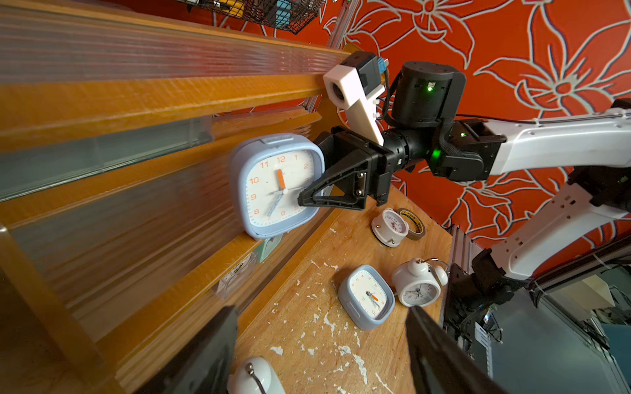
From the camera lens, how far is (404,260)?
1.832 ft

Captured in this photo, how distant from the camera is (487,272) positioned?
0.489 m

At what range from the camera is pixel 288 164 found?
225 millimetres

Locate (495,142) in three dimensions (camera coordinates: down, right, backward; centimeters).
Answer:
(-5.3, 21.2, -26.5)

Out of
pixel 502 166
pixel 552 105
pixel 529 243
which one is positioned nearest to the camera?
pixel 502 166

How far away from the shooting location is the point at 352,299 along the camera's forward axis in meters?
0.381

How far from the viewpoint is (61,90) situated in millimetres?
83

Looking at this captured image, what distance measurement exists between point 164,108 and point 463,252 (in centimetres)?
83.5

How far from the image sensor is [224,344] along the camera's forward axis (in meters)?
0.086

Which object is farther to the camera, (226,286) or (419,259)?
(419,259)

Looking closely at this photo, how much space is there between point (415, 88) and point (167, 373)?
0.281 metres

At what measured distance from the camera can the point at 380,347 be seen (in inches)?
15.09

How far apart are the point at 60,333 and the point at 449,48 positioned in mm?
887

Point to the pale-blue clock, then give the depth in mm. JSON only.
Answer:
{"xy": [269, 184], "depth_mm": 220}

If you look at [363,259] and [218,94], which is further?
[363,259]

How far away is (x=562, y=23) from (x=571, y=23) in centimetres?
1.5

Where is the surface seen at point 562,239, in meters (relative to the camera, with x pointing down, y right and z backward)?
(0.078, 0.415, -0.376)

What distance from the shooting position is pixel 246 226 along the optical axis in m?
0.217
